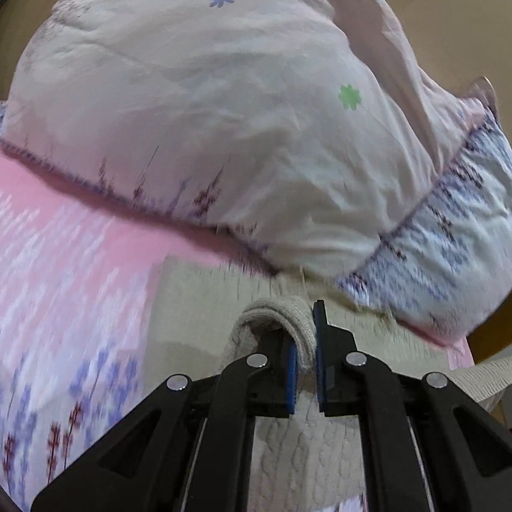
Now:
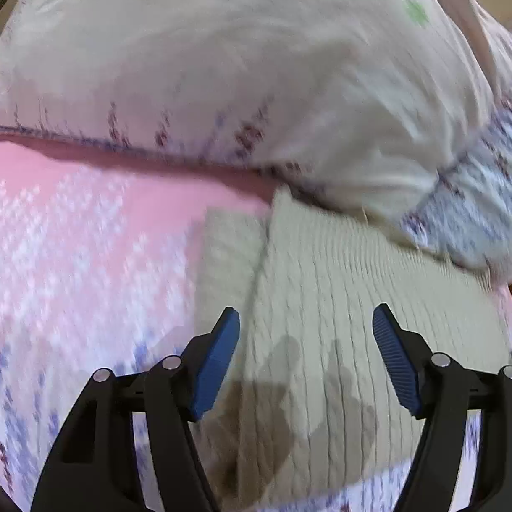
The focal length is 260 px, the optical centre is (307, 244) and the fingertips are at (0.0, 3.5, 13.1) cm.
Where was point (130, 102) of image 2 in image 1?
[116, 160]
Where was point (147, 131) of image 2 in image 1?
[128, 186]
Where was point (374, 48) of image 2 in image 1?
[304, 134]
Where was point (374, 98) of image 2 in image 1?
[303, 177]
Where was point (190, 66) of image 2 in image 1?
[162, 142]
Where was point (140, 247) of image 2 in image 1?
[113, 276]
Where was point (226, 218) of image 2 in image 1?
[180, 265]
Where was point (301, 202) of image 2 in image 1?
[245, 259]
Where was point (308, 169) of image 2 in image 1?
[250, 232]
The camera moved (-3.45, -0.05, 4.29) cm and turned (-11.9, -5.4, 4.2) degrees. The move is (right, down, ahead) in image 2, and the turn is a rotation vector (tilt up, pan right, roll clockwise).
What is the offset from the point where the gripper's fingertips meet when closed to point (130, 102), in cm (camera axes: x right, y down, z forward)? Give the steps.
Match in image 1: (116, 160)
Lens distortion: too large to triangulate
Estimated depth ~ 11.9 cm
Right of the camera ~ -11.4 cm
Down from the camera ~ -9.1 cm
Offset = (right, down, depth) - fingertips = (-11.4, -9.1, 11.9) - (0.0, 3.5, 13.1) = (-11.4, -12.6, -1.2) cm
Is that point where the fingertips would close? no
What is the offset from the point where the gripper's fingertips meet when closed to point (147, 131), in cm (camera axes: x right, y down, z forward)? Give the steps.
Match in image 1: (128, 186)
Lens distortion: too large to triangulate
Estimated depth ~ 14.7 cm
Right of the camera ~ -11.4 cm
Down from the camera ~ -8.1 cm
Offset = (right, down, depth) - fingertips = (-11.4, -8.1, 14.7) - (0.0, 3.5, 13.1) = (-11.4, -11.6, 1.6) cm
Is that point where the fingertips would close? no
